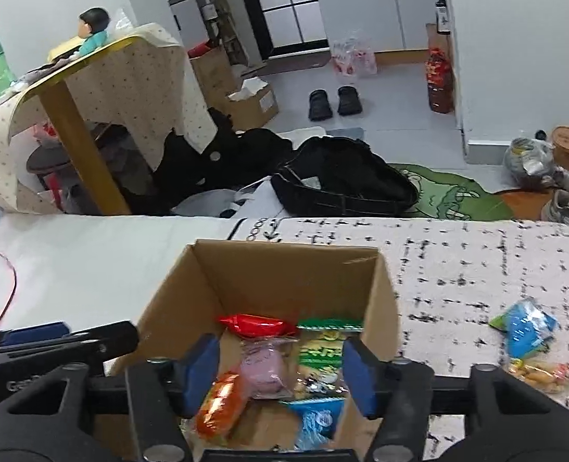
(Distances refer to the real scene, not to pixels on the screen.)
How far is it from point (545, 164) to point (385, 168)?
0.509m

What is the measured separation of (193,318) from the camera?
308 mm

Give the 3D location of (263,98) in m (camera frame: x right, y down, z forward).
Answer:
(-0.101, -0.659, 1.853)

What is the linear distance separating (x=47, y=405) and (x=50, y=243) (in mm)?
639

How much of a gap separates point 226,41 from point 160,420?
10.508 ft

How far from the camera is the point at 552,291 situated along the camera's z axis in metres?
0.286

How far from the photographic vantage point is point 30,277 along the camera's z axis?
0.539m

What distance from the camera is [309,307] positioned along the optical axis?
305 mm

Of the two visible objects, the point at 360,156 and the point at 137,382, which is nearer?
the point at 137,382

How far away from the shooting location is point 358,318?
293 millimetres

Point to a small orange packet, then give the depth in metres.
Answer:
[538,370], 0.225 metres

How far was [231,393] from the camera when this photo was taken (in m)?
0.252

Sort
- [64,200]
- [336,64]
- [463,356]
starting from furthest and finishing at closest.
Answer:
[336,64] > [64,200] > [463,356]

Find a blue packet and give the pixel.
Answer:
[525, 326]

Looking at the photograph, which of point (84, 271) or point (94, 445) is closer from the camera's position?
point (94, 445)

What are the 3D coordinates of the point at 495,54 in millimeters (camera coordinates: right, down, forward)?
(683, -580, 1034)

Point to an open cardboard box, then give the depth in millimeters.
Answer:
(381, 295), 235 millimeters

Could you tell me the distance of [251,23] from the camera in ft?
9.288

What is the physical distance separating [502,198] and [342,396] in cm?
103.7

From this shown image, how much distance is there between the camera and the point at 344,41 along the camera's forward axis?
2.146m
